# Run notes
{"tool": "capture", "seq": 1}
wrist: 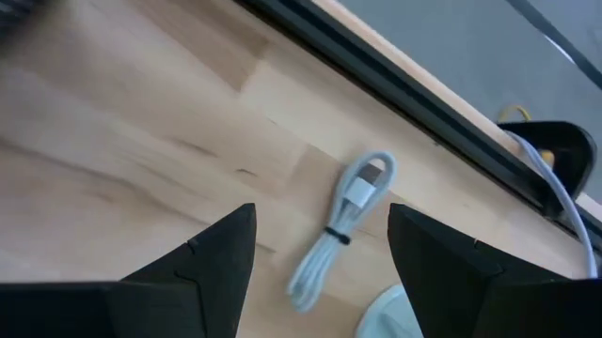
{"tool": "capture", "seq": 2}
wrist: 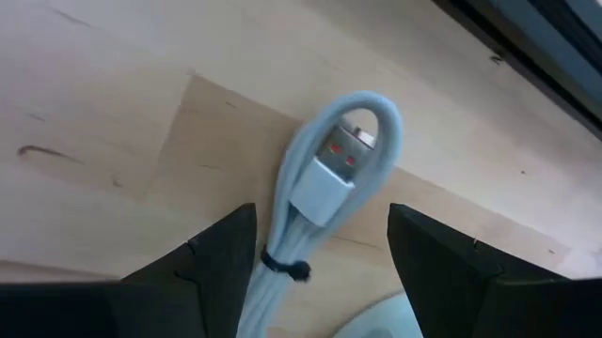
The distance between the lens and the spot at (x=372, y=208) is 12.5 cm.
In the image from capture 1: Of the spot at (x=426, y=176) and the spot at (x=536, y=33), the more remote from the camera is the spot at (x=536, y=33).
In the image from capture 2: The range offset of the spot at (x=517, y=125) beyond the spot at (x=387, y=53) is 2.7 cm.
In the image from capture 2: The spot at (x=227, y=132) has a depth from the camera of 9.7 cm.
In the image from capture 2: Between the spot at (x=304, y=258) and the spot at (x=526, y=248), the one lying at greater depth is the spot at (x=526, y=248).
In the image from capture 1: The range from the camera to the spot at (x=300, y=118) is 20.7 cm.
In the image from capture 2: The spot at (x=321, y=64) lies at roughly 9.7 cm from the camera.
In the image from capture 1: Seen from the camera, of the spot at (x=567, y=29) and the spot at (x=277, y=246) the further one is the spot at (x=567, y=29).
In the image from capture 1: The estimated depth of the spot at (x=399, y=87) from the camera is 21.1 cm.
